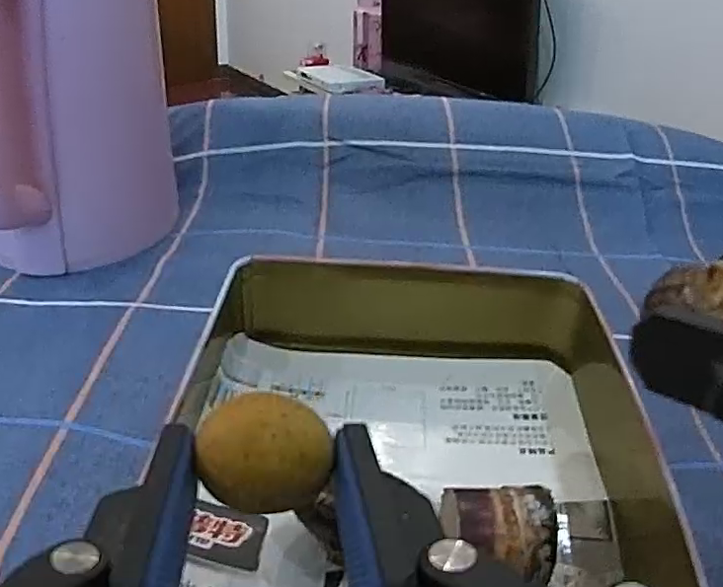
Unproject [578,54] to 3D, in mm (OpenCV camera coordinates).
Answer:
(637, -666, 1549)

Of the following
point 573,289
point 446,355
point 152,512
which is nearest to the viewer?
point 152,512

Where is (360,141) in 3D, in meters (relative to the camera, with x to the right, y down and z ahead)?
(0.001, -0.106, 0.415)

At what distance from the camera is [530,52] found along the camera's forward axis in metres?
1.54

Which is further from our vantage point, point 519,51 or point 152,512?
point 519,51

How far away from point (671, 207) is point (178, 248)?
34.8 centimetres

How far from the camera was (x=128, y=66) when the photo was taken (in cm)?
30.2

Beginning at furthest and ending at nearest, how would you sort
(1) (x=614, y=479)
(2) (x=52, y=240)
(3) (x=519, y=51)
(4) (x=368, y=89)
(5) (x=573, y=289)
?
(4) (x=368, y=89) → (3) (x=519, y=51) → (2) (x=52, y=240) → (5) (x=573, y=289) → (1) (x=614, y=479)

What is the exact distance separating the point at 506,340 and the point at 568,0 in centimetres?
160.9

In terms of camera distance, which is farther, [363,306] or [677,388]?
[363,306]

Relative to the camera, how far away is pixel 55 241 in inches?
12.07

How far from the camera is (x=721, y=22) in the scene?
111.9 centimetres

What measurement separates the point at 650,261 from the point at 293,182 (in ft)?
0.82

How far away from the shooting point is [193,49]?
400.6cm

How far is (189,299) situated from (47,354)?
79 millimetres

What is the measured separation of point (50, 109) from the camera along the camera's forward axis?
0.27 metres

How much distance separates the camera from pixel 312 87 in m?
2.17

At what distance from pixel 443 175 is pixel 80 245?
0.792 ft

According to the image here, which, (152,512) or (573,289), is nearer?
(152,512)

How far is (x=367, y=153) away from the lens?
16.26 inches

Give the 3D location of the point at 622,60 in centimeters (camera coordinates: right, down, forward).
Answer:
(71.6, -60.6, 142.0)

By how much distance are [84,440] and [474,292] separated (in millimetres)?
169

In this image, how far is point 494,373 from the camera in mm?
260
